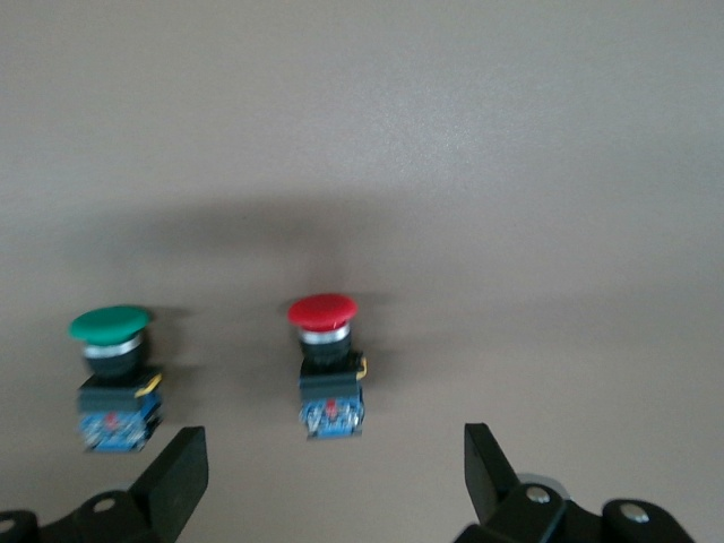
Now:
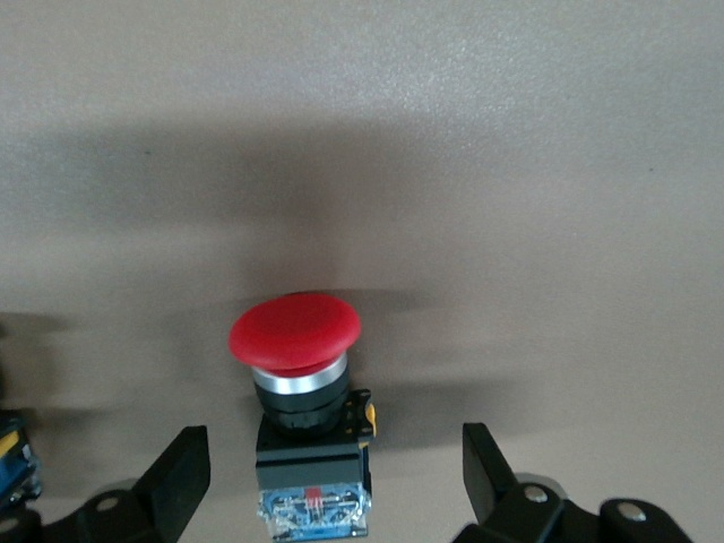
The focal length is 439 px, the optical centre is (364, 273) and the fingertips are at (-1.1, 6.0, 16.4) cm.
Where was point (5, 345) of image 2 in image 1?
[152, 325]
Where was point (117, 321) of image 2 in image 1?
[219, 311]
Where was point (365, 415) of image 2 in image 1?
[360, 363]
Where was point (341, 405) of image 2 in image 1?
[346, 353]
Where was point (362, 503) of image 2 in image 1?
[358, 412]
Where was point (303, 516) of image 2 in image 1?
[325, 421]
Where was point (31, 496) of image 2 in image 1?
[156, 422]
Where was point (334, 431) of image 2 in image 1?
[343, 367]
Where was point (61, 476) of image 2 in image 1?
[175, 409]
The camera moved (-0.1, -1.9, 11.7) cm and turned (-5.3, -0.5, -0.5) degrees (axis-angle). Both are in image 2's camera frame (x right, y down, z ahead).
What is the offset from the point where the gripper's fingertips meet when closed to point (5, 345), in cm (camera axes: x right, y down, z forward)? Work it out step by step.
Same point in image 1: (152, 325)
Lens distortion: small
Corrected for the turn = (152, 325) rotated by (5.3, 0.5, 0.5) degrees = (158, 282)
Disparity in x = 158 − 5 = 153 px
Pixels from centre = 158 − 364 = -206 px
Depth = (focal length × move right − pixels from centre × move ahead) / disparity = (439 × (-0.1) − (-206) × 11.7) / 153 = (-43.9 − (-2410.2)) / 153 = 2366.3 / 153 = 15.5 cm
Right of the camera = (x − centre x) × depth / focal length = (5 − 364) × 15.5 / 439 = -12.7 cm
Down from the camera = (y − centre y) × depth / focal length = (345 − 273) × 15.5 / 439 = 2.5 cm
Offset = (right, down, depth) − fingertips = (-12.7, 2.5, 15.5) − (-1.1, 6.0, 16.4) = (-11.6, -3.5, -0.9) cm
Between the fingers? no
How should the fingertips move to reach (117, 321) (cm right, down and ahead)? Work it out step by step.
Same point in image 1: (219, 311)
Lens distortion: small
Corrected for the turn = (219, 311) rotated by (5.3, 0.5, 0.5) degrees = (224, 269)
Disparity in x = 224 − 117 = 107 px
Pixels from centre = 224 − 364 = -140 px
Depth = (focal length × move right − pixels from centre × move ahead) / disparity = (439 × (-0.1) − (-140) × 11.7) / 107 = (-43.9 − (-1638)) / 107 = 1594.1 / 107 = 14.9 cm
Right of the camera = (x − centre x) × depth / focal length = (117 − 364) × 14.9 / 439 = -8.4 cm
Down from the camera = (y − centre y) × depth / focal length = (321 − 273) × 14.9 / 439 = 1.6 cm
Offset = (right, down, depth) − fingertips = (-8.4, 1.6, 14.9) − (-1.1, 6.0, 16.4) = (-7.3, -4.4, -1.5) cm
Between the fingers? no
